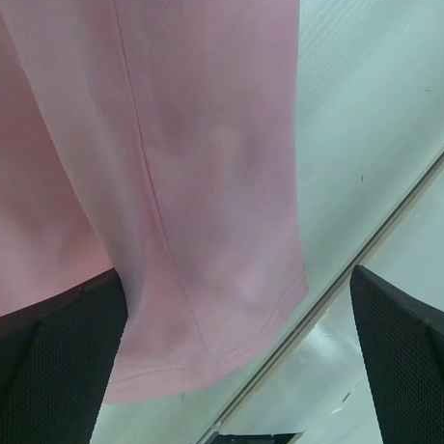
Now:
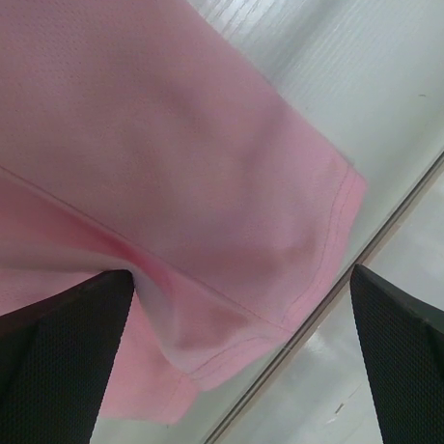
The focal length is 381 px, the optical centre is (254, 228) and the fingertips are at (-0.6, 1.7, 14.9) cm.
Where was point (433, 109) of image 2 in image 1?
[439, 104]
